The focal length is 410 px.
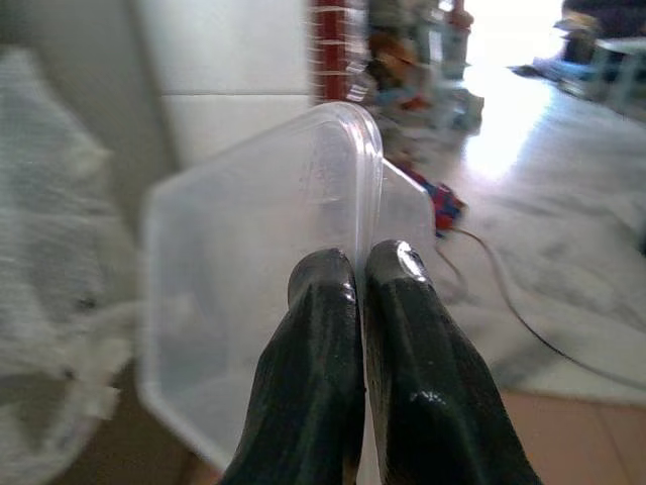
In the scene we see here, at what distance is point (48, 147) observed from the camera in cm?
41.2

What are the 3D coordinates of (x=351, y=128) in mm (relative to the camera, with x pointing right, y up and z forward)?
(7, 28, 107)

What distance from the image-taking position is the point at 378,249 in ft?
0.309

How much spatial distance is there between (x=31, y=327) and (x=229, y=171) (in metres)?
0.323

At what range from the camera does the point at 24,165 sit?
376 mm

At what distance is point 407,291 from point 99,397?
1.547 feet

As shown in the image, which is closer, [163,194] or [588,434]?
[163,194]

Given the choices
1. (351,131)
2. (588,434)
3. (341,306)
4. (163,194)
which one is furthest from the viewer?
(588,434)

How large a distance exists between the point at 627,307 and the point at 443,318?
1439mm

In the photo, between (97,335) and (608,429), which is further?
(608,429)

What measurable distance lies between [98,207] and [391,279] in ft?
1.530

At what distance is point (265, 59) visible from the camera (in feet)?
2.269

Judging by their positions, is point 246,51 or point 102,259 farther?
point 246,51

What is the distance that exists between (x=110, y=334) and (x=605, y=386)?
3.521 feet

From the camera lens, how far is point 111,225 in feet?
1.564

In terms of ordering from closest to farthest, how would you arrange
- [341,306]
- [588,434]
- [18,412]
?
1. [341,306]
2. [18,412]
3. [588,434]

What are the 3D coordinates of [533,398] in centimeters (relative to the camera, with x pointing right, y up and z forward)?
(49.0, -37.5, 95.5)

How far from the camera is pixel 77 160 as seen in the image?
0.444 meters

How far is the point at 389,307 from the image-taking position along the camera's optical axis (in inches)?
2.80

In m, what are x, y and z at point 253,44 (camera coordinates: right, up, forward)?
(-0.116, 0.320, 0.684)

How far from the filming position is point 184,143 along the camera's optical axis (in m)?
0.807

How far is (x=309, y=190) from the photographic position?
136 mm
